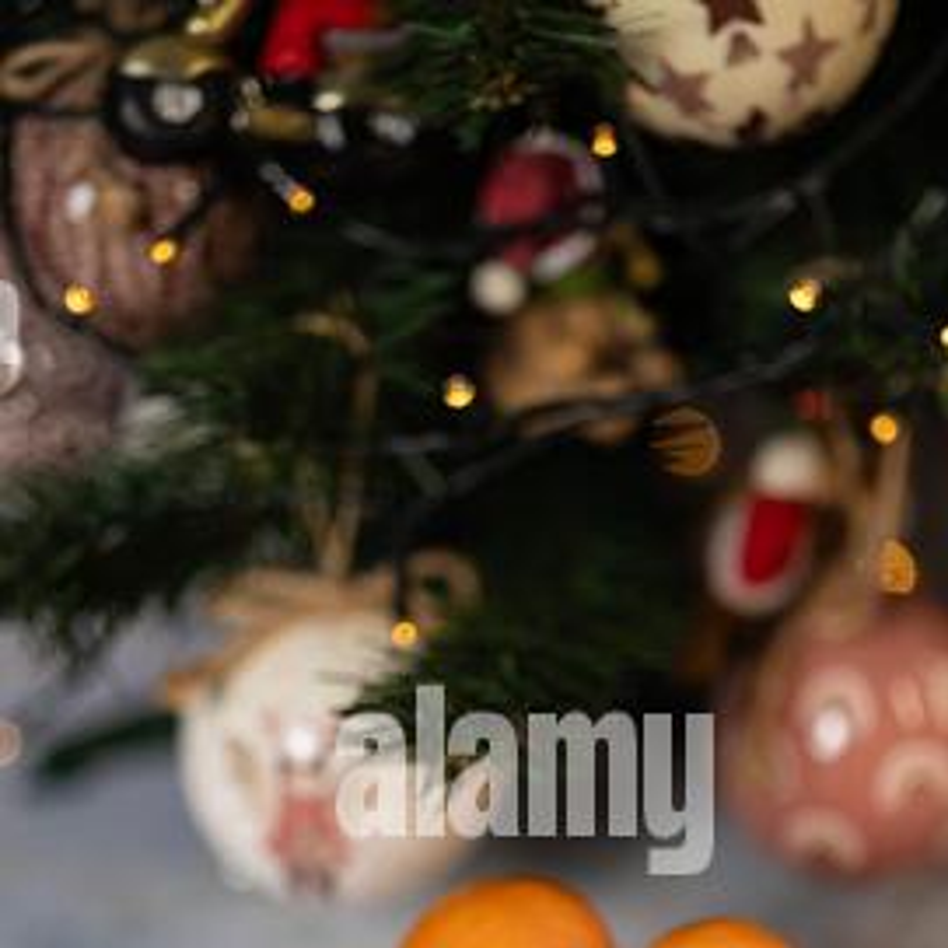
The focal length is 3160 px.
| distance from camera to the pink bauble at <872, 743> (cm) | 89 |
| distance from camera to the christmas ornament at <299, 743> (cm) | 87 |
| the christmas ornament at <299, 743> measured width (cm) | 8 |
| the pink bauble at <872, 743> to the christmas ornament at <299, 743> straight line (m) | 0.16 |
